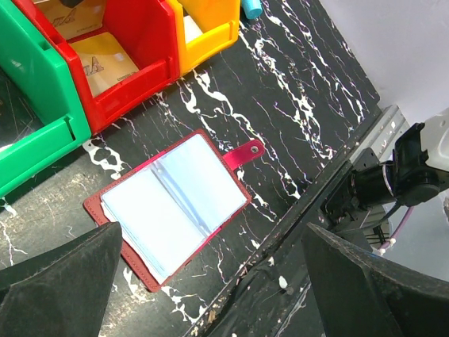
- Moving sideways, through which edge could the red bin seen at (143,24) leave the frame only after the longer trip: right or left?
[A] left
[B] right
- [B] right
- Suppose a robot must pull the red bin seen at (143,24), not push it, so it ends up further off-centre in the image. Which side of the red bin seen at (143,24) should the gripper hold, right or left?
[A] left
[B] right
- [A] left
